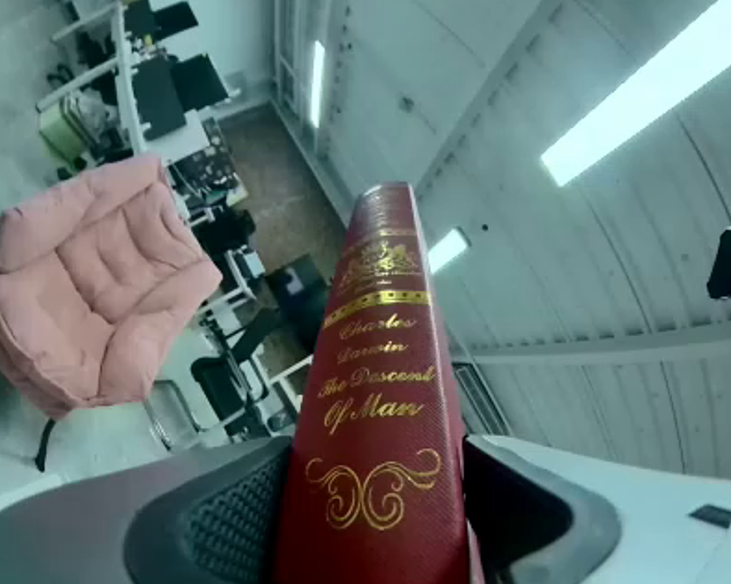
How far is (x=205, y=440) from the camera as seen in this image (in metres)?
1.74

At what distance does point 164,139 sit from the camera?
4.047ft

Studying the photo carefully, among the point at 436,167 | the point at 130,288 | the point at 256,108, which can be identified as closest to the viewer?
the point at 130,288

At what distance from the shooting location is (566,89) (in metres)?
1.17

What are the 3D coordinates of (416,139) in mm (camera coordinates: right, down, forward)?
(495, -1520, 2579)

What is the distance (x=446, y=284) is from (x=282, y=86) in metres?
4.41

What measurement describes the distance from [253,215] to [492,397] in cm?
429.7

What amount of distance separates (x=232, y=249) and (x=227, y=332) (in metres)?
1.14

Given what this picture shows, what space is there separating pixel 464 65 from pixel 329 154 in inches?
131.18

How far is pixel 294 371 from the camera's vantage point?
3437 millimetres

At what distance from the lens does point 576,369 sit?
205.2cm

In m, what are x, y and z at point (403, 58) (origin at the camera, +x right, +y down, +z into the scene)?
(0.317, -2.107, 2.097)

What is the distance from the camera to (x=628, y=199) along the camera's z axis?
3.859ft

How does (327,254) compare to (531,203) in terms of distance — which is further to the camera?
(327,254)

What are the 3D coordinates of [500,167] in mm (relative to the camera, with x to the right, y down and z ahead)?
(1010, -954, 1905)

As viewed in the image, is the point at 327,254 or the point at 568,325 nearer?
the point at 568,325

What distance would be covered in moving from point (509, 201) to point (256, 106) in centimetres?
482.6

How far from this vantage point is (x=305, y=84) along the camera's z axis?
359.9cm

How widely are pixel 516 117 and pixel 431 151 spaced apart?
2.674 feet

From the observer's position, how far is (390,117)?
2.73 metres

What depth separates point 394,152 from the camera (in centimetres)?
302.8

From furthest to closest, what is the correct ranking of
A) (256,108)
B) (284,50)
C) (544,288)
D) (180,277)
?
(256,108) > (284,50) > (544,288) > (180,277)
